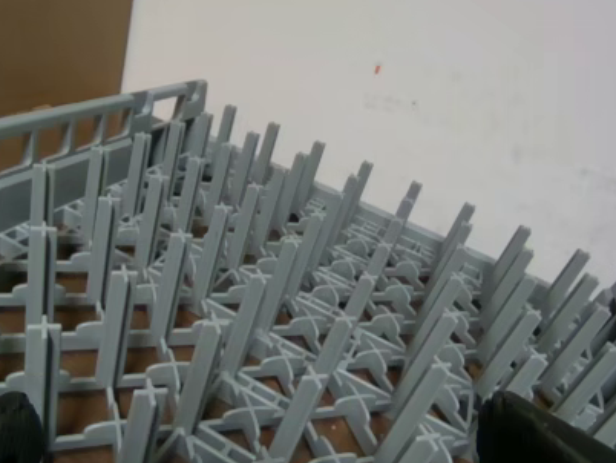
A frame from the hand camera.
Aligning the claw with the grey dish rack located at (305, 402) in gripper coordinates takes 2.4 centimetres to the right and 8.9 centimetres down.
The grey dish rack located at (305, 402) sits 13.5 centimetres from the gripper's fingertips.
